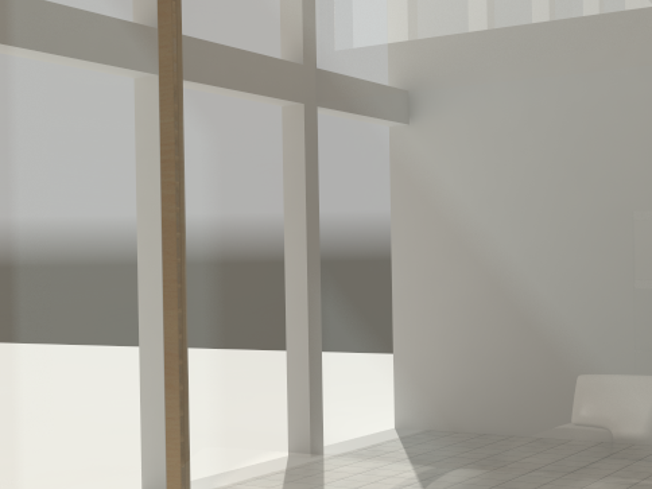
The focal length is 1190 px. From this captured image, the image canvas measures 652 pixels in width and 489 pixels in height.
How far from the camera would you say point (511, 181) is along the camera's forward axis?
107 inches

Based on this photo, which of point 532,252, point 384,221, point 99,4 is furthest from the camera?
point 99,4

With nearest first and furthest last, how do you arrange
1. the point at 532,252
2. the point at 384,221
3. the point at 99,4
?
the point at 532,252 < the point at 384,221 < the point at 99,4

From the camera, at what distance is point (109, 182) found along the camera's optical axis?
3327mm

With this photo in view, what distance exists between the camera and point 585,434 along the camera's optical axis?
2620 millimetres

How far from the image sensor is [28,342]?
137 inches

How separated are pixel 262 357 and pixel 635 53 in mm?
1154

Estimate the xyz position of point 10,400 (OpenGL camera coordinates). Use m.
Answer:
(-0.95, -0.47, -3.52)

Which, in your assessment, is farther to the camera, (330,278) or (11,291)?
(11,291)

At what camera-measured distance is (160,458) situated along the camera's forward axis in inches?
127

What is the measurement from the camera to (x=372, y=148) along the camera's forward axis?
2.88 m

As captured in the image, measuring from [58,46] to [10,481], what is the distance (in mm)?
1305

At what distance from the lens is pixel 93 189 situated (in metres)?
3.36

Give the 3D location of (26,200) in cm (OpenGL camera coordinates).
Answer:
(-89, 13, -349)

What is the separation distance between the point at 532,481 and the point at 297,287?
738 millimetres

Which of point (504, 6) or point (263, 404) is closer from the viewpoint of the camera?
point (504, 6)

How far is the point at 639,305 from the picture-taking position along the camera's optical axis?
2.57 m

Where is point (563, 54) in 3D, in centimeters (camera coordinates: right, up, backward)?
(51, 41, -265)

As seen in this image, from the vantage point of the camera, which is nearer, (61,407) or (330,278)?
(330,278)

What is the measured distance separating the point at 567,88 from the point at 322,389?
922 millimetres

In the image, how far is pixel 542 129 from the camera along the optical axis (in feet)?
8.78

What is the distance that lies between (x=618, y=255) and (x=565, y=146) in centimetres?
26

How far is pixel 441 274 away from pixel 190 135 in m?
0.80
